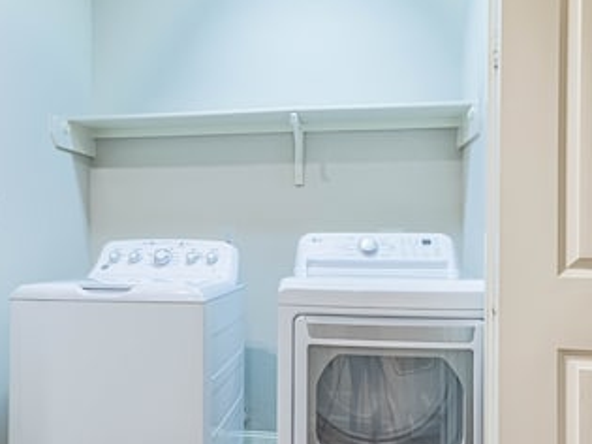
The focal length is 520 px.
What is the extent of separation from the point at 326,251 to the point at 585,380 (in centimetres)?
117

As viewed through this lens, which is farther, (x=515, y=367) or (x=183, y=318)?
(x=183, y=318)

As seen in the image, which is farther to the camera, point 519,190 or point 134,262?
point 134,262

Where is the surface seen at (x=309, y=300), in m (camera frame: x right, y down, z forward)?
(0.03, 0.22, 1.47)

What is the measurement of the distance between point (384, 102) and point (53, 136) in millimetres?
1467

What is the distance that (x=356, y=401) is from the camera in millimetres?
1506

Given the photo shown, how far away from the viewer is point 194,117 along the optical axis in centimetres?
227

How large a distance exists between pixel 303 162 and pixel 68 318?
4.29 ft

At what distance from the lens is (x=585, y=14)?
115 centimetres

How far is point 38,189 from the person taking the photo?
6.91 feet

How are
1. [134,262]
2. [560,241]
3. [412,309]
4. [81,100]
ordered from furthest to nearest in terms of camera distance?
1. [81,100]
2. [134,262]
3. [412,309]
4. [560,241]

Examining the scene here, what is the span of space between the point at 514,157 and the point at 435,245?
0.96 meters

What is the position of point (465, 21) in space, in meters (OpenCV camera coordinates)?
(0.71, -0.84, 2.30)

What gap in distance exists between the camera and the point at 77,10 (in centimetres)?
246

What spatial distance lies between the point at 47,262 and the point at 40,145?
19.2 inches

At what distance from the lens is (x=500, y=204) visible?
3.84 ft

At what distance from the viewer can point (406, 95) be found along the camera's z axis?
7.96 ft

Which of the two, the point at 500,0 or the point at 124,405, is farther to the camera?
the point at 124,405

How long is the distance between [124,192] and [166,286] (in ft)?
3.91

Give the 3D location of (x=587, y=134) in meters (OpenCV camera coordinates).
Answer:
(0.60, -0.18, 1.14)

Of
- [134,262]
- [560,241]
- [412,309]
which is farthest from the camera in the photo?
[134,262]

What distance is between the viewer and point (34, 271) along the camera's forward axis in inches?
81.0

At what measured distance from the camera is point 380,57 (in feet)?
8.04
